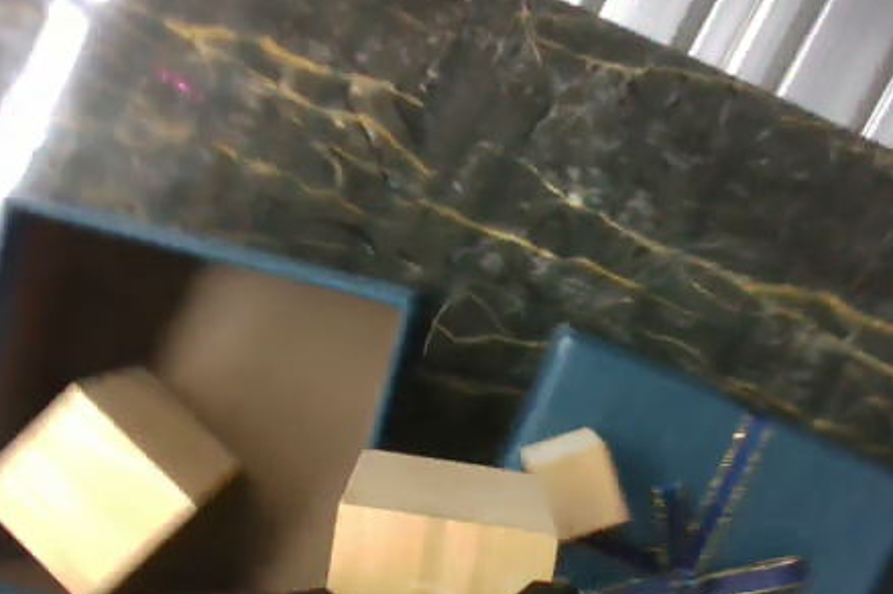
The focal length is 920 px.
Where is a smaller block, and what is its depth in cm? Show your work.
Location: (574, 485)
Endpoints: (559, 436), (591, 531)
Size in the image = √((591 - 559)² + (531 - 436)²) = 100 px
True size ≈ 3.4 cm
Depth = focal length × true size / size in the image = 920 × 3.4 / 100 = 31.3 cm
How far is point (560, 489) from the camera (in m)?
0.310
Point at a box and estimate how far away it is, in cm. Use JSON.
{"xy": [287, 363], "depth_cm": 37.1}
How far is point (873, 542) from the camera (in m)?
0.337
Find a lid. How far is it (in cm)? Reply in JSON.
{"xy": [745, 517], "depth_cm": 33.7}
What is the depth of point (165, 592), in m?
0.378
